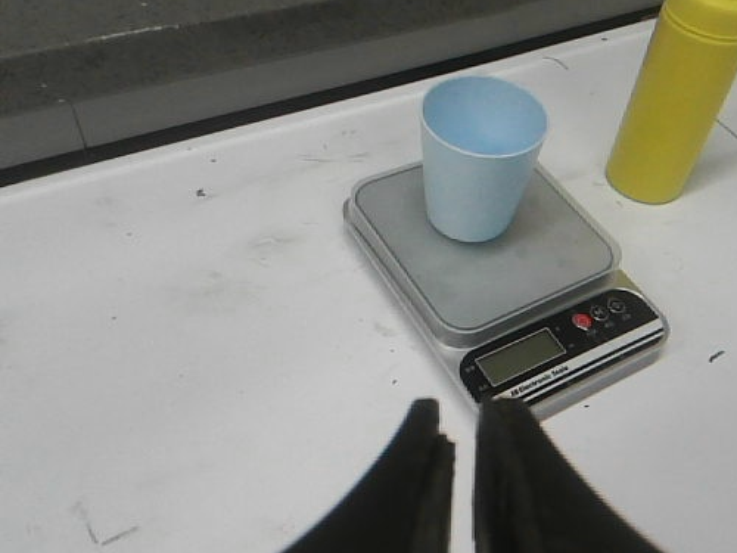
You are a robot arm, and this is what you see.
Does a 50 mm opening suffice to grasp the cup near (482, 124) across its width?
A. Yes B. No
B
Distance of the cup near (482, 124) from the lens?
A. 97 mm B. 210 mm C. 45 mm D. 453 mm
D
